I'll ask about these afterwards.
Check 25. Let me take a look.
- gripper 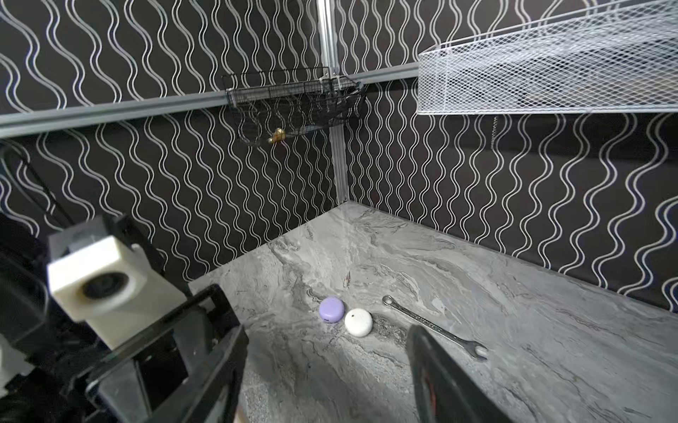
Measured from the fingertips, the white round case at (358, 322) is 0.352 meters away.
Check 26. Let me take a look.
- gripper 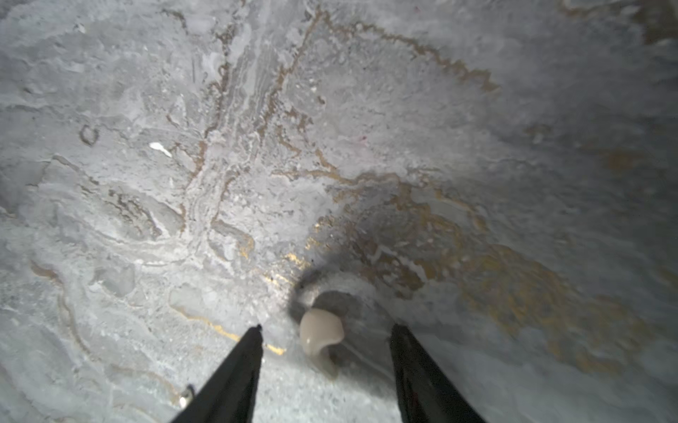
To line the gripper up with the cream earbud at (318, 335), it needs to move 0.002 meters to the left.
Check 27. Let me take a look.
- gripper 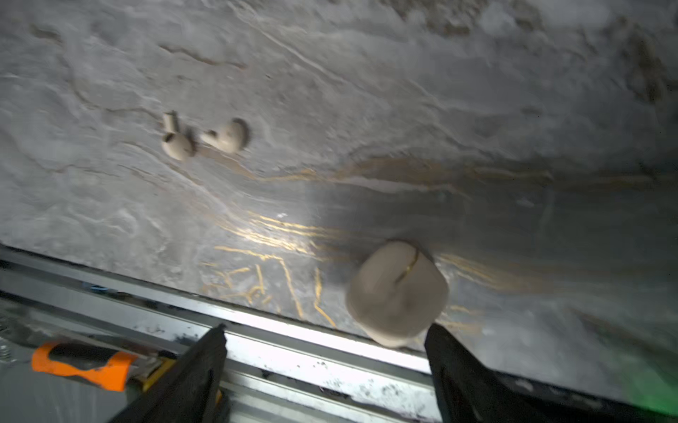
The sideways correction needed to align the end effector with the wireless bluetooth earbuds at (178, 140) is 0.092 meters to the left.
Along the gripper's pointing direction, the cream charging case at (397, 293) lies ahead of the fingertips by 0.028 meters.
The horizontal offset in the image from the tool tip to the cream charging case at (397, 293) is 0.038 meters to the right.
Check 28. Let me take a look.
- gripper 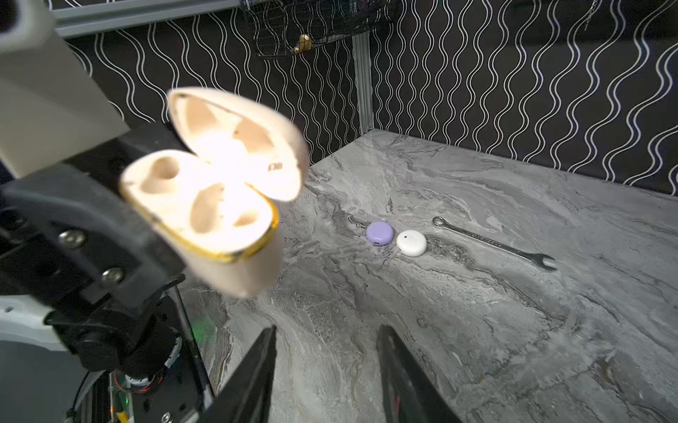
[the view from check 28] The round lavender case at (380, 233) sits 0.349 meters from the gripper's fingertips.
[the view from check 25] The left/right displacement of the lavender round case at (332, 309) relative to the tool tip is 0.014 meters to the right.
